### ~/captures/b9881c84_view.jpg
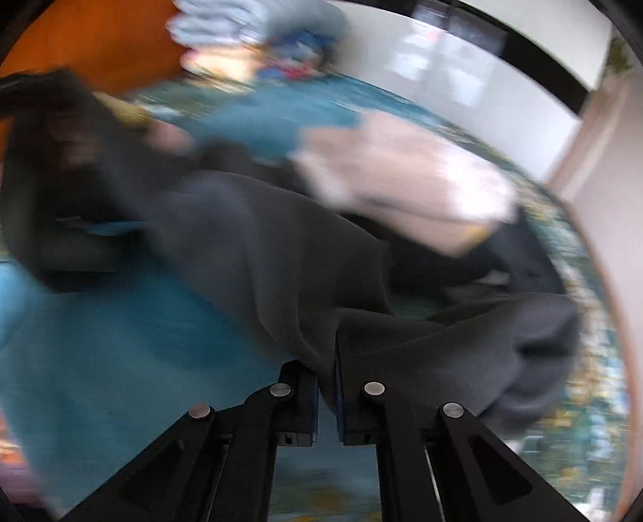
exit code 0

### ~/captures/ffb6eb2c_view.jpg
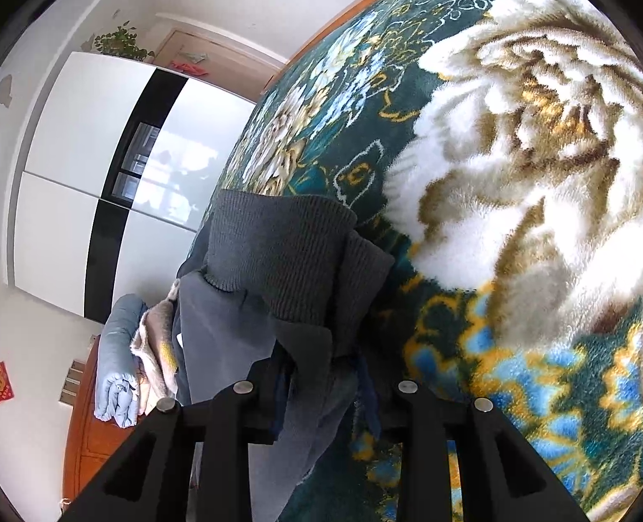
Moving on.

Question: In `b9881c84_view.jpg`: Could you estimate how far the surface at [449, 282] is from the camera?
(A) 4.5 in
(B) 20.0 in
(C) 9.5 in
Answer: (C) 9.5 in

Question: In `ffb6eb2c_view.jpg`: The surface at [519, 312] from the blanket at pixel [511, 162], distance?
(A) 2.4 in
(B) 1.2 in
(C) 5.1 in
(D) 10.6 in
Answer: (A) 2.4 in

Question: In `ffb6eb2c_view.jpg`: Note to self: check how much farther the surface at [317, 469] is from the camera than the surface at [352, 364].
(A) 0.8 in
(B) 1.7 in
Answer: (A) 0.8 in

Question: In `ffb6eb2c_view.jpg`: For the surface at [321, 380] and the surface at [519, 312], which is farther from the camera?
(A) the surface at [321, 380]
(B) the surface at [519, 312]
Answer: (A) the surface at [321, 380]

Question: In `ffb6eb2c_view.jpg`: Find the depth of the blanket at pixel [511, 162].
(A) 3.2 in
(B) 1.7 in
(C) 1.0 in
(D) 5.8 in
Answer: (A) 3.2 in

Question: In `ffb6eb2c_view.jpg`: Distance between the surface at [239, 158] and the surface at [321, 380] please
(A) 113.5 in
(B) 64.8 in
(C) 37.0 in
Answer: (C) 37.0 in

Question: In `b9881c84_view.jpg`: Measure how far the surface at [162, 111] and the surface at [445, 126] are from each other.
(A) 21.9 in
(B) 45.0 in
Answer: (B) 45.0 in

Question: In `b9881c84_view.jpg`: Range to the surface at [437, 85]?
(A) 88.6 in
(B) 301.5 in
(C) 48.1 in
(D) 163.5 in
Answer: (C) 48.1 in

